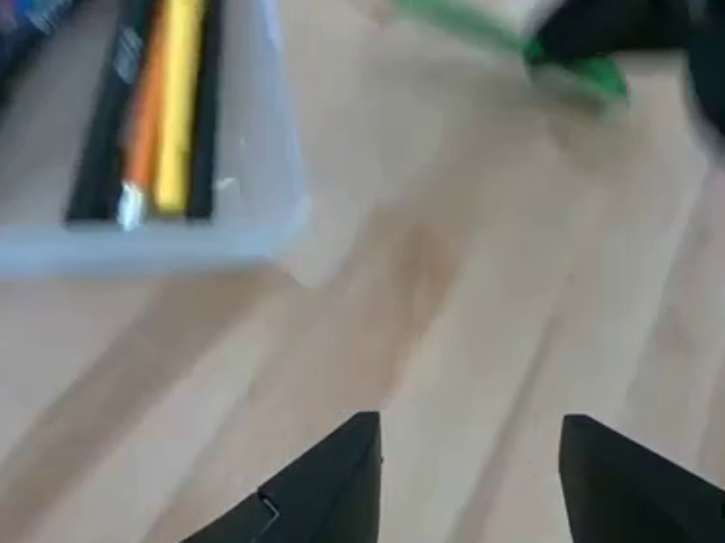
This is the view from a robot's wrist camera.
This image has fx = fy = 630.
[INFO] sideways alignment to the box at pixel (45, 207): left: 13.1 cm
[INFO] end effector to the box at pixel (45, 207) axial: 10.8 cm
